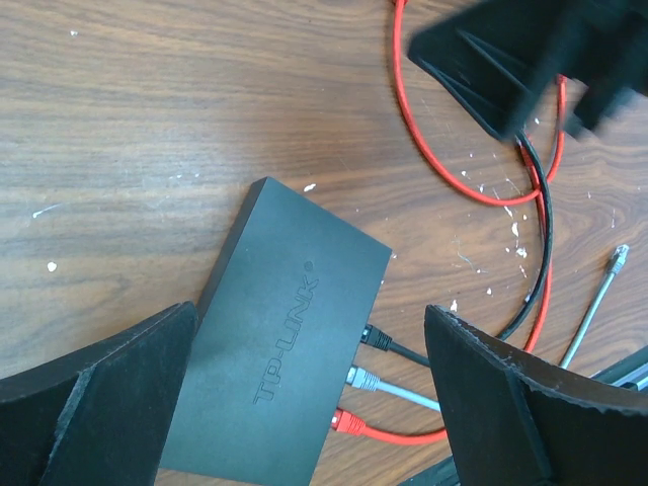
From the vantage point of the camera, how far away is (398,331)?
29.9cm

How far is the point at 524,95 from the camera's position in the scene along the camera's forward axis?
161 millimetres

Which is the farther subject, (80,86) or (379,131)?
(379,131)

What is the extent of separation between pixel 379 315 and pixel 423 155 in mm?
131

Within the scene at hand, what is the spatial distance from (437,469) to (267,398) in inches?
7.29

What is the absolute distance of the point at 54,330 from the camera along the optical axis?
0.189 metres

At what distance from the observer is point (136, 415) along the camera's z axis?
0.333ft

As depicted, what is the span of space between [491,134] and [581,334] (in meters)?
0.357

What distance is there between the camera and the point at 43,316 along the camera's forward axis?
18.7 cm

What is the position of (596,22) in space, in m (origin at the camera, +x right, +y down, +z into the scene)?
(0.091, -0.076, 0.134)

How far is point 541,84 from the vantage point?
15.4cm

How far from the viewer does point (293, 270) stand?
0.228m

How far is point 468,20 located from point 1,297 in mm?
245

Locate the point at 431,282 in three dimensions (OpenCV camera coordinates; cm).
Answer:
(8.1, 3.0, 31.8)

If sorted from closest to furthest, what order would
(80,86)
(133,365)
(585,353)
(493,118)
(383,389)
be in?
(133,365)
(493,118)
(80,86)
(383,389)
(585,353)

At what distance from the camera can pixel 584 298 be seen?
0.439 meters

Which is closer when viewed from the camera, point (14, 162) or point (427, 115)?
point (14, 162)
